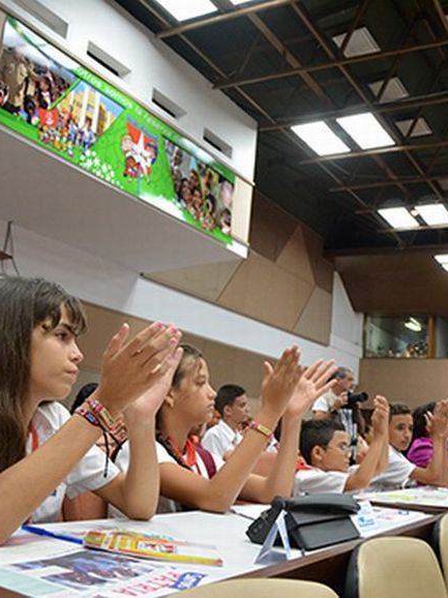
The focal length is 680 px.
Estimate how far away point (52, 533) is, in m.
1.491
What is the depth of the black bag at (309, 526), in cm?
167.7
